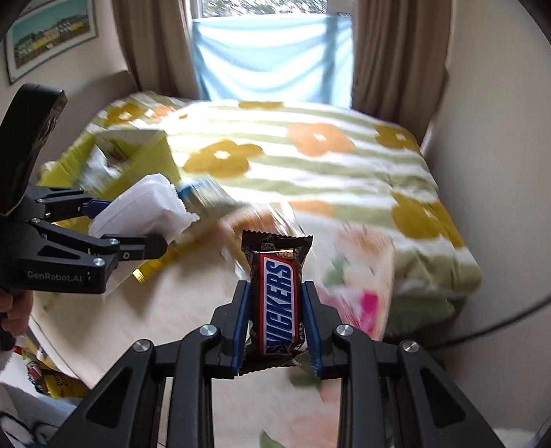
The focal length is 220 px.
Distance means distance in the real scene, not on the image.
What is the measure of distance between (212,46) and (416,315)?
1815 mm

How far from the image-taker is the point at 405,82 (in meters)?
0.907

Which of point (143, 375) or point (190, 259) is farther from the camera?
point (190, 259)

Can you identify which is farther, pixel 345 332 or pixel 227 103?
pixel 227 103

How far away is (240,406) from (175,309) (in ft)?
0.497

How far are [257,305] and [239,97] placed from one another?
1.635m

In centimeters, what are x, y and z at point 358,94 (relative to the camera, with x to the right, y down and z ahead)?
(48.0, -74.8, 105.7)

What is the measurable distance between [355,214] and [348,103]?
1.020 metres

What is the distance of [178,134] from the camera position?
3.084 ft

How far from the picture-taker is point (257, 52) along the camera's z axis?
1.131 m

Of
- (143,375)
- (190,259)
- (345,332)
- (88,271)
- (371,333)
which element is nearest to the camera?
(143,375)

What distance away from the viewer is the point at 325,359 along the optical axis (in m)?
0.066

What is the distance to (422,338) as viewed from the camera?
520 mm

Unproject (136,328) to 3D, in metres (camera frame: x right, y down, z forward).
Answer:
(-0.191, 0.143, 0.235)

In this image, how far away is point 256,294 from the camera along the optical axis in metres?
0.109

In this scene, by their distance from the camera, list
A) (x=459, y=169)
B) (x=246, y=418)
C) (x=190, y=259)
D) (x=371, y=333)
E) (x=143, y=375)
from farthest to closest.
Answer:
1. (x=459, y=169)
2. (x=190, y=259)
3. (x=371, y=333)
4. (x=246, y=418)
5. (x=143, y=375)

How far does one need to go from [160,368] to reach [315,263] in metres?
0.263

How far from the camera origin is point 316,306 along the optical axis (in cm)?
9.5

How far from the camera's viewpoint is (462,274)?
0.375 m

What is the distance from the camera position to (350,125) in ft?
3.104

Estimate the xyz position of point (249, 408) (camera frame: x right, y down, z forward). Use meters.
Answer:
(-0.029, 0.203, 0.181)

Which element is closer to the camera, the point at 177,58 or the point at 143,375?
the point at 143,375
